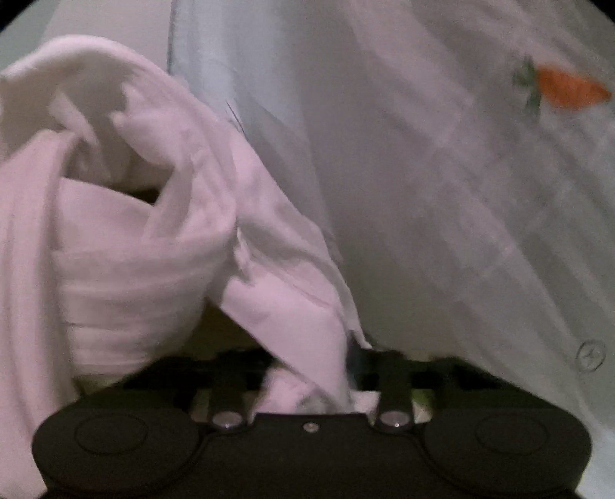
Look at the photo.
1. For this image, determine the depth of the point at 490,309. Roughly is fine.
Around 16 centimeters.
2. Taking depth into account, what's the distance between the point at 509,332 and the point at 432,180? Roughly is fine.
That's roughly 11 centimeters.
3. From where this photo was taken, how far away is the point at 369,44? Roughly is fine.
That's 15 centimeters.
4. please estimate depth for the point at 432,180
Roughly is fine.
The camera is 16 centimeters from the point at 432,180.
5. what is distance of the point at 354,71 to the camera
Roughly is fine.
Roughly 17 centimeters.
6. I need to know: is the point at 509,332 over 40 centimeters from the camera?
no
